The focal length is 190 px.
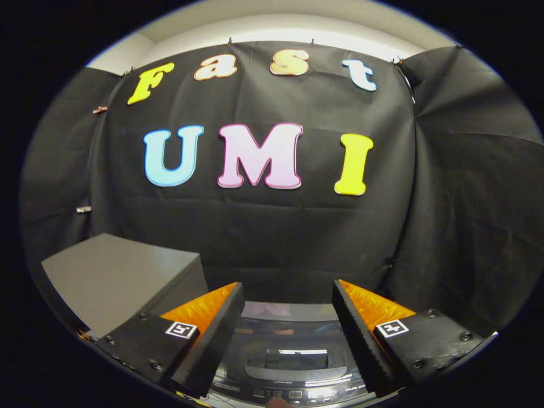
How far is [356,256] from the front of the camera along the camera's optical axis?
749 mm

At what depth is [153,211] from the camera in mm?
722

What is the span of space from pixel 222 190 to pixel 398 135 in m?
0.820

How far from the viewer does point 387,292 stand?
0.747 metres

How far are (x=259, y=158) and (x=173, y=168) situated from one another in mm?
363

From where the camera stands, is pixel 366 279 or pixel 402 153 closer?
pixel 402 153

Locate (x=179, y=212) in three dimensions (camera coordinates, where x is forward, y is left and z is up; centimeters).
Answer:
(72.5, 39.7, -3.6)

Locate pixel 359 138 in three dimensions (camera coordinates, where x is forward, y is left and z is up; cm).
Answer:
(66.1, -35.3, 31.6)

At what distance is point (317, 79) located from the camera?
0.617 m

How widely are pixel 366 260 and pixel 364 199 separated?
13.38 inches

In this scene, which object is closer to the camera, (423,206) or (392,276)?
(423,206)

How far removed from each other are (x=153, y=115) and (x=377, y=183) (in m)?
1.076

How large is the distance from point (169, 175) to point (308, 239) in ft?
2.166

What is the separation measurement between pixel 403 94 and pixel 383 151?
17.32 inches

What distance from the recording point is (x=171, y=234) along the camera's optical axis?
2.438 ft

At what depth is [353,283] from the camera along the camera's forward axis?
0.775 metres

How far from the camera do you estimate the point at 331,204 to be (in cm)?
71.4

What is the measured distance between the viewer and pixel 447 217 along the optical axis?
501 millimetres

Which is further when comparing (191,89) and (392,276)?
(392,276)

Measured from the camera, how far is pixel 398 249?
0.756m

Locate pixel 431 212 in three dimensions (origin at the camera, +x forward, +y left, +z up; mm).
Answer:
(592, -695, -35)
